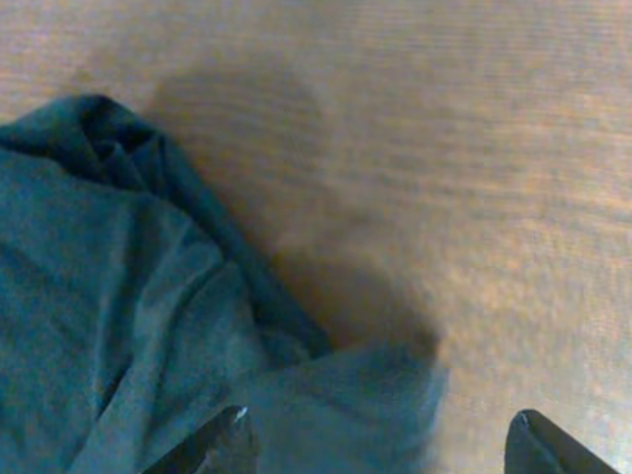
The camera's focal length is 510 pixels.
Compared with the jaws, the dark green-black garment at (94, 318) is off to the left.
The approach depth from the fingertips to the dark green-black garment at (94, 318) is about 3.5 in.
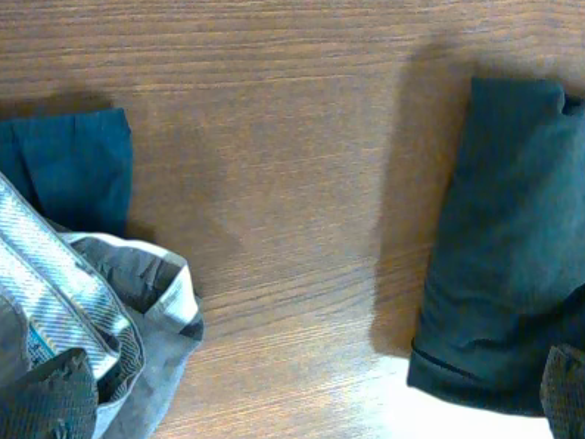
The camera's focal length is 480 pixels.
Compared with the jaws, the dark cloth at (61, 156) is off to the left.
The approach depth from the fingertips to the grey garment at (146, 273) is about 6.8 in.
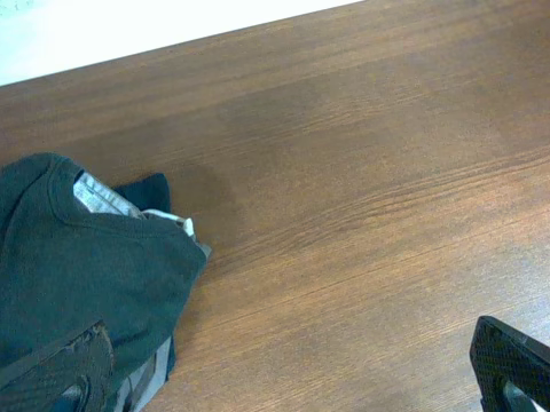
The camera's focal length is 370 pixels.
Compared with the jaws, the dark green-black garment at (42, 267) is off to the left.
The approach depth from the fingertips to the dark green-black garment at (42, 267) is about 8.6 in.
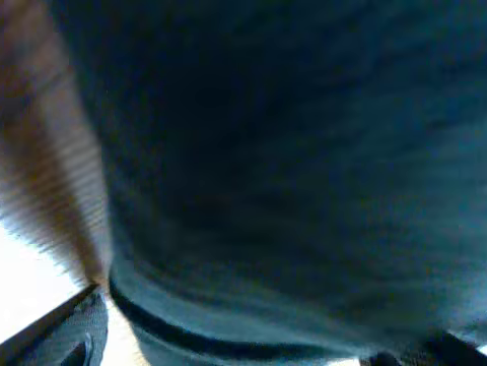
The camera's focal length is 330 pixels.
Compared with the jaws, the garment at (323, 130) is off to the right.
